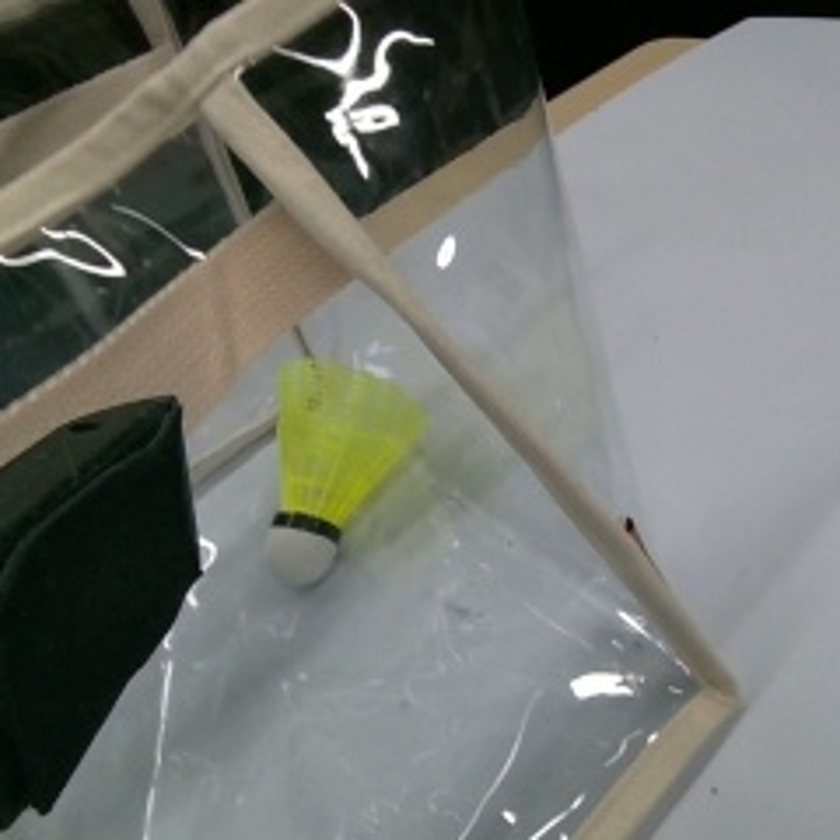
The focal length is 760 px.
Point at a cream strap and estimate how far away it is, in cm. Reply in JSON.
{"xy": [239, 120], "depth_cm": 15.9}
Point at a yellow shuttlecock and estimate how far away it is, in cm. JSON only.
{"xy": [355, 425], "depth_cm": 29.8}
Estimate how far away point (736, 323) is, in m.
0.347
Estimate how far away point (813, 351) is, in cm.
32.2
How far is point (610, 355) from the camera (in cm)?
35.0
